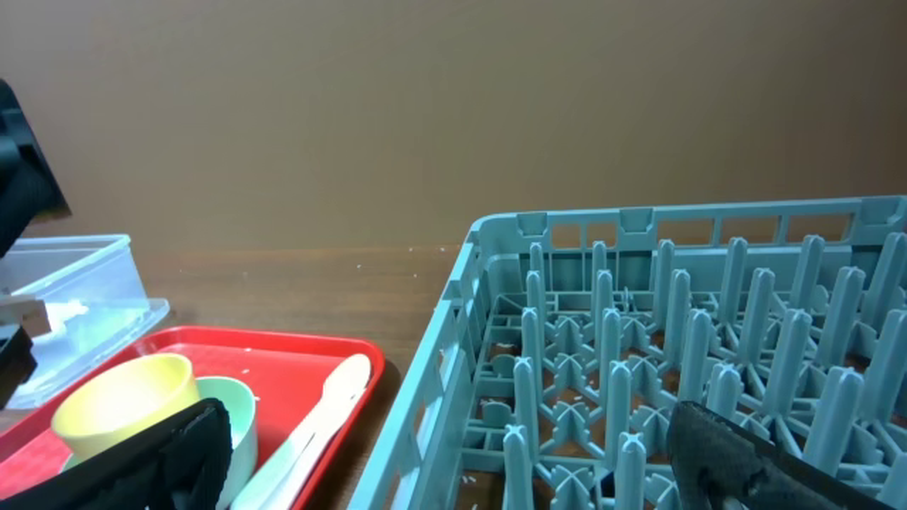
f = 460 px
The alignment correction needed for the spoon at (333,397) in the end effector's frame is 4 inches left and 7 inches down.
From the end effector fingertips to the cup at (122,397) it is 12 inches.
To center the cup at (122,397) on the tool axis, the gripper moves 8 inches left and 5 inches down.
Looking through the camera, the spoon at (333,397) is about 15 inches away.
